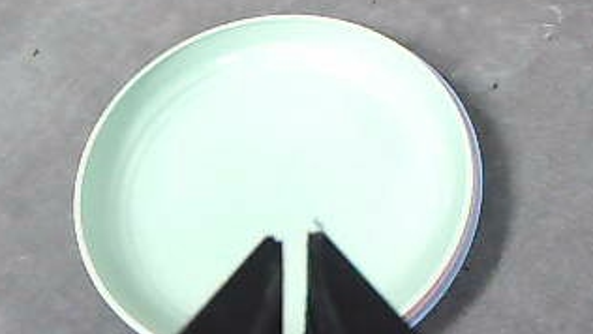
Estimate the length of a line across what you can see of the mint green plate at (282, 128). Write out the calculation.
Physical size ~ 20.5 cm
Edges: (93, 278), (460, 106)
Size in the image = sqrt((460 - 93)**2 + (278 - 106)**2) = 405 px
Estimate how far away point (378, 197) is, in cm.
43.6
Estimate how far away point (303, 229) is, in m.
0.435
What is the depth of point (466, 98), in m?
0.467
